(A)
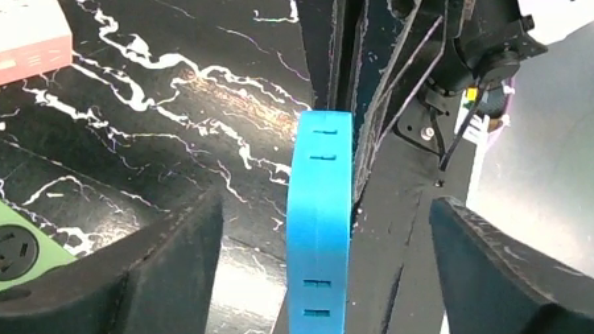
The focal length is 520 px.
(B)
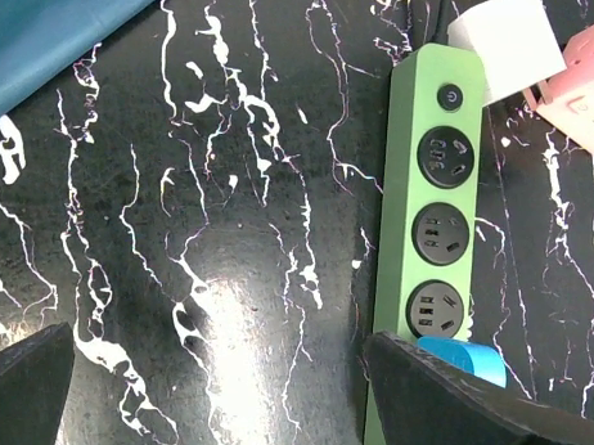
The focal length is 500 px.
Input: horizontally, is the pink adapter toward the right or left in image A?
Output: Left
